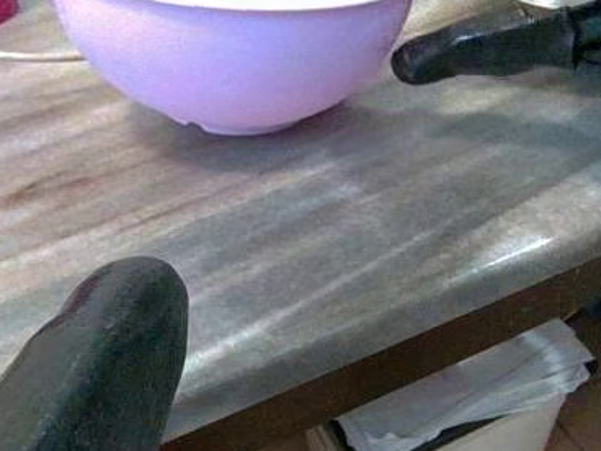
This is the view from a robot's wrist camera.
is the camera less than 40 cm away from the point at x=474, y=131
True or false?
true
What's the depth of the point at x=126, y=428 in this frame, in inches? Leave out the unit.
3.0
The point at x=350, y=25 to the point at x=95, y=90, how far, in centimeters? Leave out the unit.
15.1
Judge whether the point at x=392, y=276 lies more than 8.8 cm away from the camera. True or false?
true
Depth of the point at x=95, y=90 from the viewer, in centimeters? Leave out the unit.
31.8
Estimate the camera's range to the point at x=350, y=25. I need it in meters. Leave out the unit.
0.216
